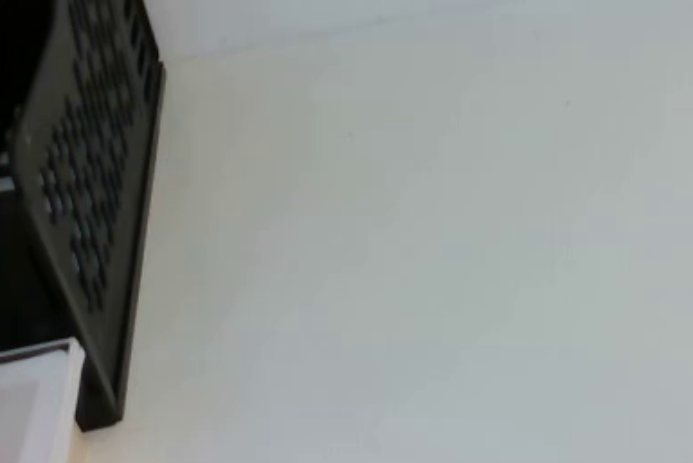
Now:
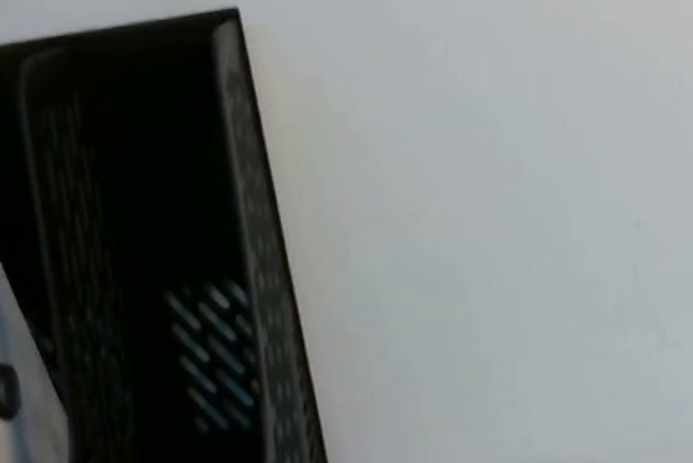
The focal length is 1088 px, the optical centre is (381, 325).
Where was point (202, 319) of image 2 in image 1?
out of view
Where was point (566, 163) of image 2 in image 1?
out of view
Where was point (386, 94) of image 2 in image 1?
out of view
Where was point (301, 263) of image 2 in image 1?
out of view
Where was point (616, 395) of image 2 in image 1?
out of view
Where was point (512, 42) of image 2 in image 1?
out of view
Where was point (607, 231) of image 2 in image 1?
out of view
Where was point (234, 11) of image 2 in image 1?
out of view
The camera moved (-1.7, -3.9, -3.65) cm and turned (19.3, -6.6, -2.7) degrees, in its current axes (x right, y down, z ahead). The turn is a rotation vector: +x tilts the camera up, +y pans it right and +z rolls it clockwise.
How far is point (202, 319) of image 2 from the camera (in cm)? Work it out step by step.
Match in image 1: out of view, so can't triangulate
Estimated depth: about 58.3 cm
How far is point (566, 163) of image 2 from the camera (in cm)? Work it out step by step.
Match in image 1: out of view, so can't triangulate
Estimated depth: about 55.9 cm
